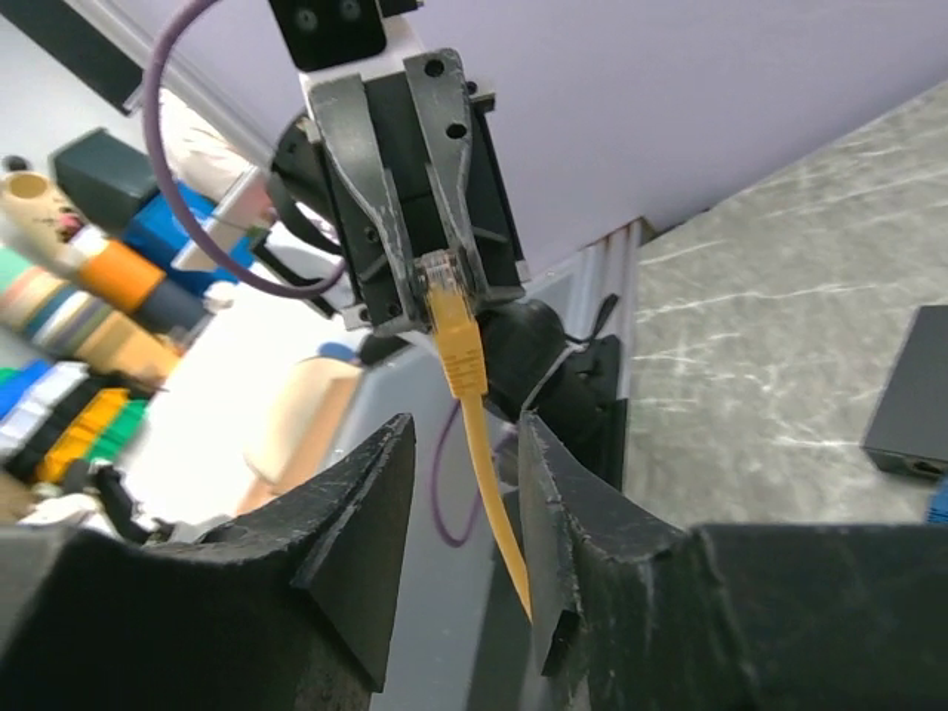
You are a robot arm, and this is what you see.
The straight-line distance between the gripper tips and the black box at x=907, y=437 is 272 mm.
